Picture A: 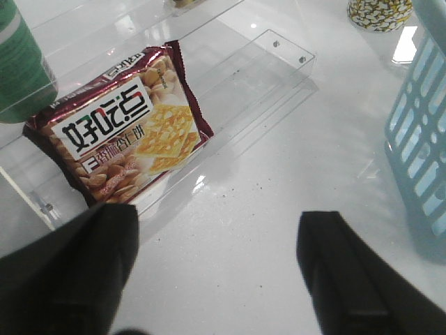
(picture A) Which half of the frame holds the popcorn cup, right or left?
right
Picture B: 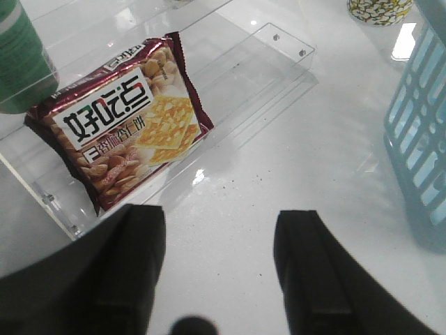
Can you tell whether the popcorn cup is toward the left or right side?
right
